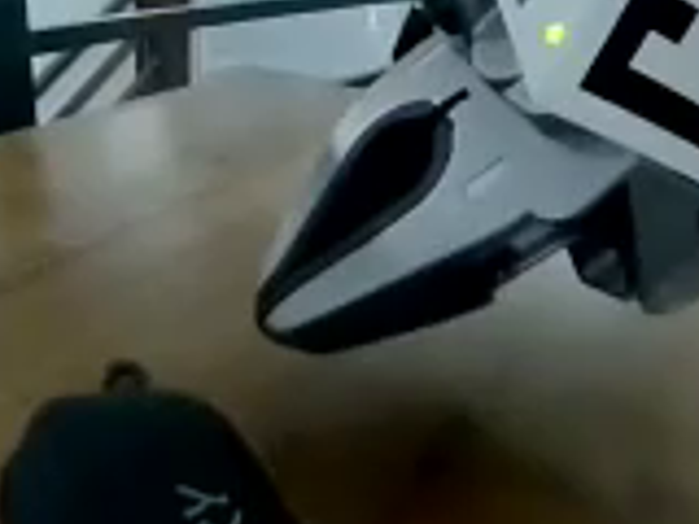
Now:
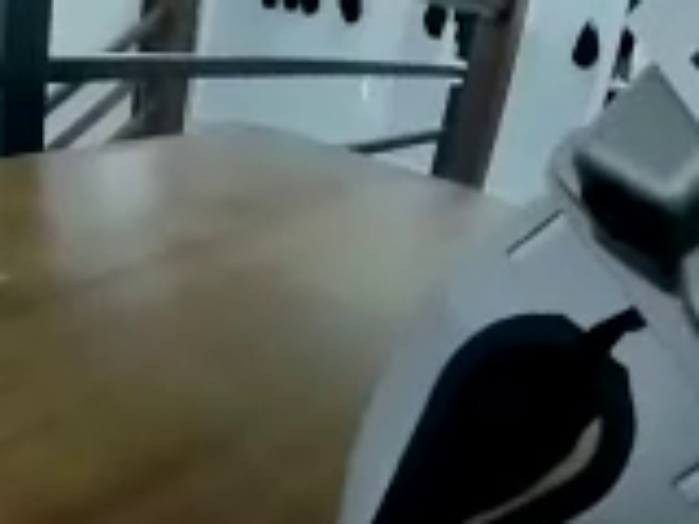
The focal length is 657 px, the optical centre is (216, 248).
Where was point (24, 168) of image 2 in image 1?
[14, 144]
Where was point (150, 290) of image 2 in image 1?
[139, 251]
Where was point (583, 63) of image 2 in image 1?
out of view
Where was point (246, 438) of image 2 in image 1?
[230, 390]
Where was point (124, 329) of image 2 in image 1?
[111, 294]
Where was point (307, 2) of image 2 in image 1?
out of view
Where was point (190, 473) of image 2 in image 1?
hidden
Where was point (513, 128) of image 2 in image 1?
hidden
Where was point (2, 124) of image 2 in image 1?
out of view
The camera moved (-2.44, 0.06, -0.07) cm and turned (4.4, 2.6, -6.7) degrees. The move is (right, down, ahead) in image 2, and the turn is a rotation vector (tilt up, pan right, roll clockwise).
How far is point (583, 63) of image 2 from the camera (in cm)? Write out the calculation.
Match in image 1: out of view, so can't triangulate
Depth ≈ 331.0 cm
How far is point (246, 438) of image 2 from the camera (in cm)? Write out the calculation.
Match in image 1: (230, 390)
Lens distortion: small
With the camera's turn undone = (230, 390) rotated by (-4.4, -2.6, 6.7) degrees = (180, 443)
Parallax in x = 180 - 246 = -66 px
Pixels from centre = 180 - 216 = -36 px
Depth = (focal length · move right - pixels from centre · move ahead) / parallax = (657 · (-2.44) - (-36) · (-0.07)) / (-66) = (-1603.08 - 2.52) / (-66) = -1605.6 / (-66) = 24.3 cm
